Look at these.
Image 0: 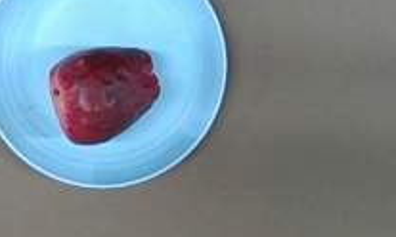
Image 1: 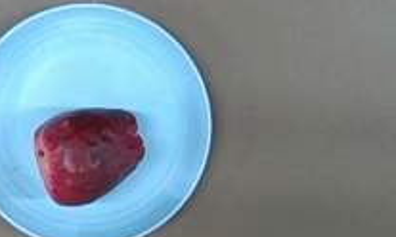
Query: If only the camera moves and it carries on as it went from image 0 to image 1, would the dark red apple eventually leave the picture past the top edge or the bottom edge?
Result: the bottom edge
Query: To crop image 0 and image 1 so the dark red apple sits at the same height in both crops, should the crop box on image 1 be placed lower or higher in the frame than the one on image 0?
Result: lower
